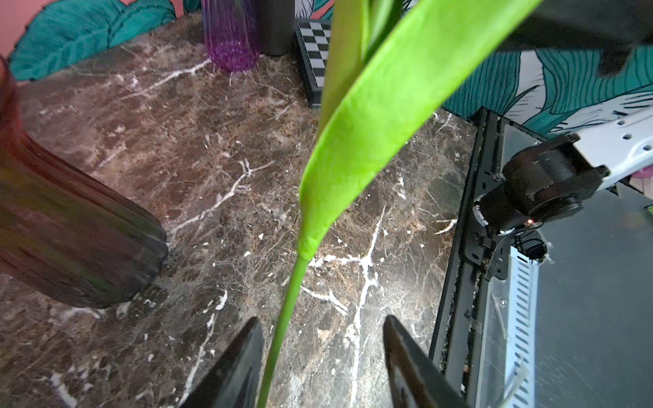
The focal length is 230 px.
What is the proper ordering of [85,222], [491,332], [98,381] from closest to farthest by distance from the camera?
1. [85,222]
2. [98,381]
3. [491,332]

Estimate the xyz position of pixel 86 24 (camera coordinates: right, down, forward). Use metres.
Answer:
(-0.438, -0.303, 0.427)

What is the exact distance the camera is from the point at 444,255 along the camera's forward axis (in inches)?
13.91

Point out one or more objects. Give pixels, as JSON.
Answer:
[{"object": "tulip", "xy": [353, 158]}]

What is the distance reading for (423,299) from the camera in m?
0.315

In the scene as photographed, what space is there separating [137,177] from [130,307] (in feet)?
0.549

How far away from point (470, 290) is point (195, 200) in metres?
0.417

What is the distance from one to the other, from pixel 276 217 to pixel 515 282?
376 mm

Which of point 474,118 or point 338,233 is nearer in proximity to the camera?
point 338,233

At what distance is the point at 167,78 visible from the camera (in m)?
0.430

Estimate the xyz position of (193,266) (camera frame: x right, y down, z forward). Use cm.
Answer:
(-15.8, 7.9, 28.4)

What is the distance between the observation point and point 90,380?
22.0cm

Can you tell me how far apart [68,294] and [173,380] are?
0.122 meters

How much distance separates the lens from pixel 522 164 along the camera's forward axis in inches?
11.83

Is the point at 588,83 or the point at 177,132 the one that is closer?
the point at 177,132

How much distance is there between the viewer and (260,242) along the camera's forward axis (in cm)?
31.4

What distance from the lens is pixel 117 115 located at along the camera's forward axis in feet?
1.215

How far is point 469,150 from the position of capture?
1.577 ft
